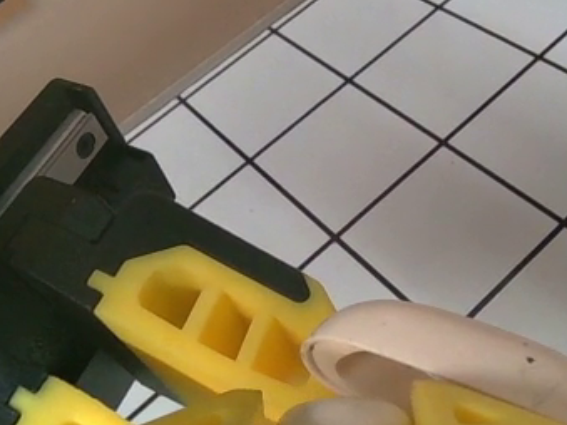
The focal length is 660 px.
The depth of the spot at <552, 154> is 0.415 meters.
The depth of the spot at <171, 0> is 0.585 meters.
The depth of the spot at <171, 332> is 0.119 meters.
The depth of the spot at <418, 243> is 0.410 meters.
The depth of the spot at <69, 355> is 0.139 meters.
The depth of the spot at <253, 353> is 0.117 meters.
